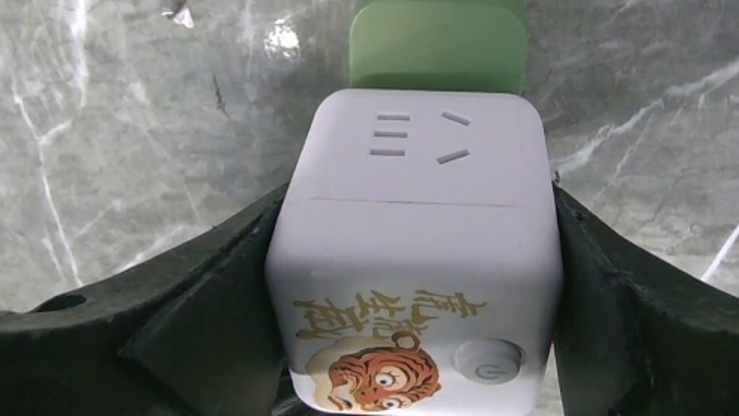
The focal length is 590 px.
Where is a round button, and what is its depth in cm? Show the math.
Pixel: (485, 361)
Edge pixels: (452, 362), (520, 362)
Span in pixels = 520 - 452 = 68 px
Real span ≈ 1.4 cm
Depth = focal length × real span / span in pixels = 590 × 1.4 / 68 = 12.1 cm
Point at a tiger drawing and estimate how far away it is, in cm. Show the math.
Pixel: (379, 376)
Edge pixels: (315, 380), (436, 366)
Span in pixels = √((436 - 315)² + (380 - 366)²) = 122 px
Real span ≈ 2.7 cm
Depth = focal length × real span / span in pixels = 590 × 2.7 / 122 = 13.1 cm
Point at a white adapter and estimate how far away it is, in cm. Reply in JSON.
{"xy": [412, 271], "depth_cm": 11.0}
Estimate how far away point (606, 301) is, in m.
0.087
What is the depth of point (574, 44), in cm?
18.2
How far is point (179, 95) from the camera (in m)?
0.237
